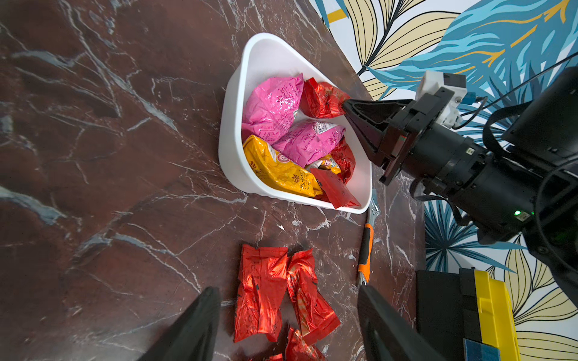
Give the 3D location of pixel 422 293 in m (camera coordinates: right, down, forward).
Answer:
(0.371, 0.294, 0.556)

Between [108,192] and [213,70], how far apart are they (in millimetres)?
159

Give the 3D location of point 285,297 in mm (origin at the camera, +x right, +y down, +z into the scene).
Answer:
(-4, 142, 260)

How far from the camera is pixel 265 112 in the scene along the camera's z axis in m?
0.207

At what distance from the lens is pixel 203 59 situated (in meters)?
0.227

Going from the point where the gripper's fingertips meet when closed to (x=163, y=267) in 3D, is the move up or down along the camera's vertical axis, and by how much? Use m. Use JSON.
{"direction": "down", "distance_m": 0.021}

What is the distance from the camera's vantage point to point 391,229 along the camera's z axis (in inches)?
20.22

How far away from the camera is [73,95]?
5.96 inches

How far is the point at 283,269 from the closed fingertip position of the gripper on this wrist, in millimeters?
145

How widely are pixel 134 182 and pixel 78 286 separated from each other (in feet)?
0.245

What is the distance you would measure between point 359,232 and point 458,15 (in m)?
0.445

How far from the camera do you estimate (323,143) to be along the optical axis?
28.2 cm

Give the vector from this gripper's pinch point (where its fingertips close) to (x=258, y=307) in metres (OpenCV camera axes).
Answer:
(-0.030, 0.067, 0.104)

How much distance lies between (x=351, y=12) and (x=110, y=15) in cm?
43.1

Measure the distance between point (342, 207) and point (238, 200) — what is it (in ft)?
0.399

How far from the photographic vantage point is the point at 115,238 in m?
0.156

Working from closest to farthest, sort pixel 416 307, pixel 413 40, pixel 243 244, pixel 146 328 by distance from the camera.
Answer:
1. pixel 146 328
2. pixel 243 244
3. pixel 413 40
4. pixel 416 307

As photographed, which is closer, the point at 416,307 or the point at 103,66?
the point at 103,66

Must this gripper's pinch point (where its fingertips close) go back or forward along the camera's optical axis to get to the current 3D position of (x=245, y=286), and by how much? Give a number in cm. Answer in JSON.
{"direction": "forward", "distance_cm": 10.7}

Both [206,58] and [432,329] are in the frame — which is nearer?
[206,58]

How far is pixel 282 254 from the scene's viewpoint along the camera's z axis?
0.238 metres

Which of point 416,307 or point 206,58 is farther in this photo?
point 416,307

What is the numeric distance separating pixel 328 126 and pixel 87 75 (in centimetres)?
25.3

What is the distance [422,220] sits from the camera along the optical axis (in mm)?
708

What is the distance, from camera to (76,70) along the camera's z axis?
15.4 cm

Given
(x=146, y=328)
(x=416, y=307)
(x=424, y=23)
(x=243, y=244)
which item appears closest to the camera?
(x=146, y=328)

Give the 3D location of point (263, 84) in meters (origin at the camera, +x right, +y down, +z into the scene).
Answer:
(-0.029, -0.101, 0.231)
